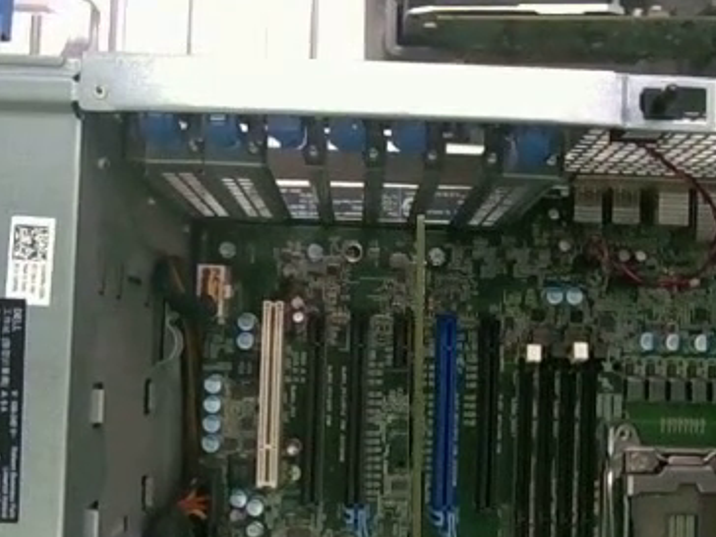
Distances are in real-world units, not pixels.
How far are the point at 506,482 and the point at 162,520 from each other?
15.9 cm

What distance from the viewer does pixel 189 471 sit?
0.355m

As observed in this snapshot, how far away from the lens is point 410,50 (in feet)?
1.192

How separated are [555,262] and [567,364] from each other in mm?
50

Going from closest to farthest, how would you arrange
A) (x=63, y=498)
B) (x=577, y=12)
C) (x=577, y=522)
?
(x=63, y=498)
(x=577, y=12)
(x=577, y=522)

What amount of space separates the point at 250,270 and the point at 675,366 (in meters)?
0.208

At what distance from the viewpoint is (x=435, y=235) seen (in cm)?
37.5

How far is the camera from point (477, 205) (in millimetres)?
322

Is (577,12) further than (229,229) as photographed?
No

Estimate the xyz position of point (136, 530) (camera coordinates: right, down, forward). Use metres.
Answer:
(-0.084, 0.100, 0.289)

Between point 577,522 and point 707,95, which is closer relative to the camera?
point 707,95

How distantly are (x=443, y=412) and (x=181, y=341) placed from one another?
0.399ft

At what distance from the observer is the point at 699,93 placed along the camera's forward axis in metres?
0.229

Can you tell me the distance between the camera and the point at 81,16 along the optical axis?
26.6 centimetres

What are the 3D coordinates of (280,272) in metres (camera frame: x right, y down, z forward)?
(-0.037, 0.002, 0.371)

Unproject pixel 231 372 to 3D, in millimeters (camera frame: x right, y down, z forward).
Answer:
(-60, 49, 364)

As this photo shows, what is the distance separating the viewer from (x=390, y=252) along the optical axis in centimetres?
37.4

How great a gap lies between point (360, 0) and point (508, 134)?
0.588ft

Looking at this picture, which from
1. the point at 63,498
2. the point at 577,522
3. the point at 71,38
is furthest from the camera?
the point at 577,522

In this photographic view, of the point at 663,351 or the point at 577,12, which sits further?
the point at 663,351

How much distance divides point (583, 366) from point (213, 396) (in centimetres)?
17.4

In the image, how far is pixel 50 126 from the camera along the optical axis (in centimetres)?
23.0

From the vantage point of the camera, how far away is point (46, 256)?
8.91 inches
